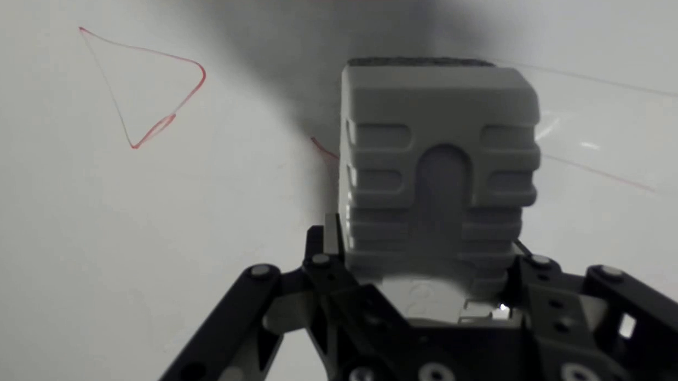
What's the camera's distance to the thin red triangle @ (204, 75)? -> Its depth is about 21.8cm.
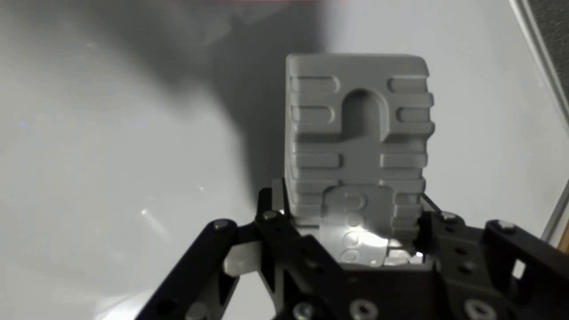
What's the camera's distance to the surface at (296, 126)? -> Its depth is about 11.7cm.
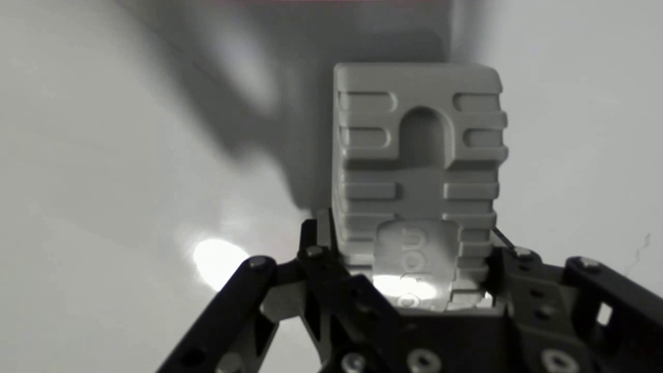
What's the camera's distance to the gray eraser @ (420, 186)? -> Its depth is about 12.2cm.
